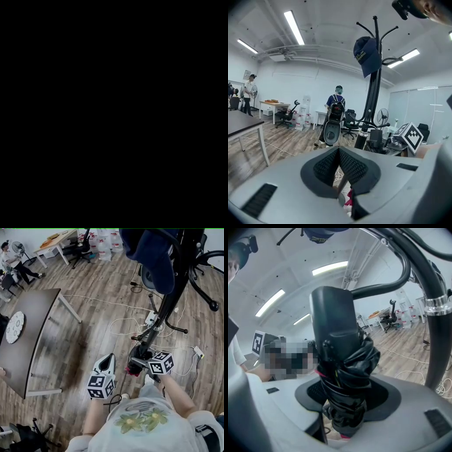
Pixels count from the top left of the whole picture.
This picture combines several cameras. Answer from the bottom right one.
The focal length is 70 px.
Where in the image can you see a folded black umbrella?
(341, 372)

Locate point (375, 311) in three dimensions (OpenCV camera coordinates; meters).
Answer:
(2.020, -1.677, 3.312)

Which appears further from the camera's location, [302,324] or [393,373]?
[302,324]

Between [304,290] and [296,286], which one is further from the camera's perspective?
[304,290]

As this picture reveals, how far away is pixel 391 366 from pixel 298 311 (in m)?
5.429

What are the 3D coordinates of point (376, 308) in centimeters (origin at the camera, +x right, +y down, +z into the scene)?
(201.1, -176.4, 307.7)

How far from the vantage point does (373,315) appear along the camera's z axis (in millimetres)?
2855

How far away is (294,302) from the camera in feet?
9.876

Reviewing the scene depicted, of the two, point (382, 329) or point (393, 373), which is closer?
point (393, 373)

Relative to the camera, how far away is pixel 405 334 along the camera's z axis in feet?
4.438

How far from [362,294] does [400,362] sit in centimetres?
141.6

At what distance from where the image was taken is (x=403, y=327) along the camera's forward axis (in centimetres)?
168.8

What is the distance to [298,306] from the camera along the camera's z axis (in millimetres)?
3499

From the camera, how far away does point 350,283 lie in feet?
10.029

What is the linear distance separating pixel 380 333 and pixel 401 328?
0.844 m

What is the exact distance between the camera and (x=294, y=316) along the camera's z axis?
404.8 cm

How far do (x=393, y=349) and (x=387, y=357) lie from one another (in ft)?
0.929

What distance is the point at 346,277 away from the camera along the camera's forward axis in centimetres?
253.9
